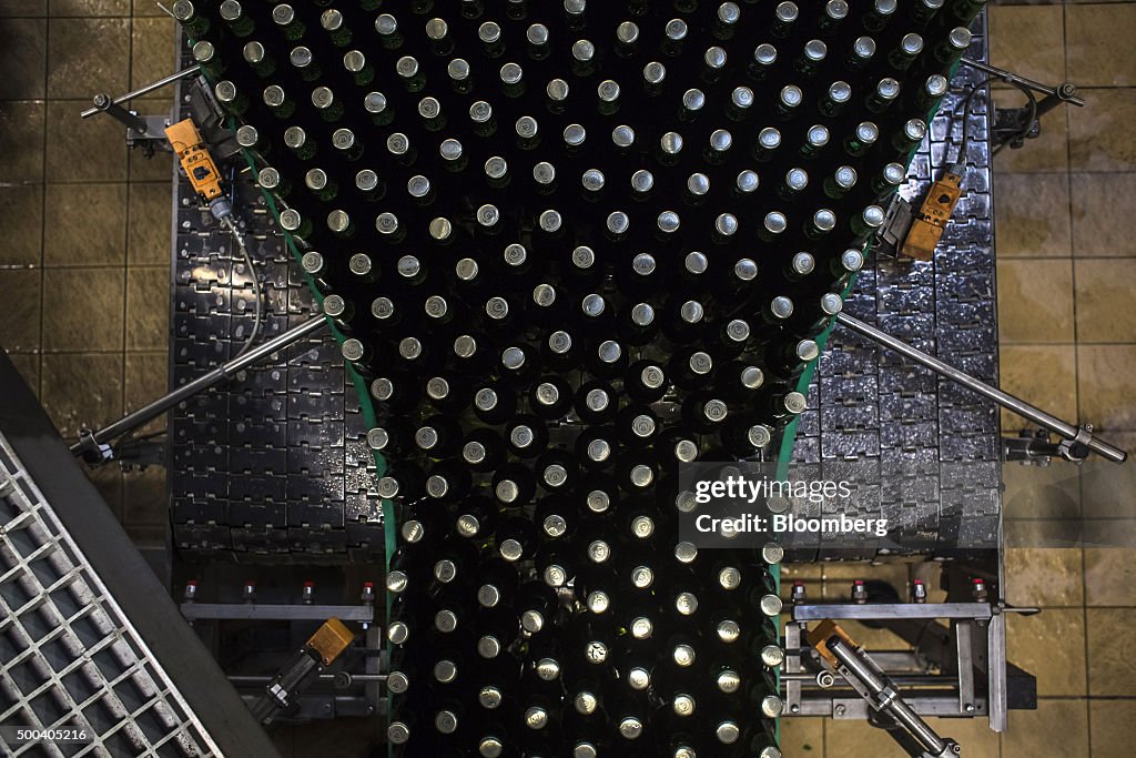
depth of the metal rod located at <986, 390>
Give it in m.
=> 1.50
How long is the metal rod located at <986, 390> in actual size in m?
=> 0.44
Give your best guess for how wide the beige floor tile located at <1035, 301> is. Give it in m.
=> 0.14
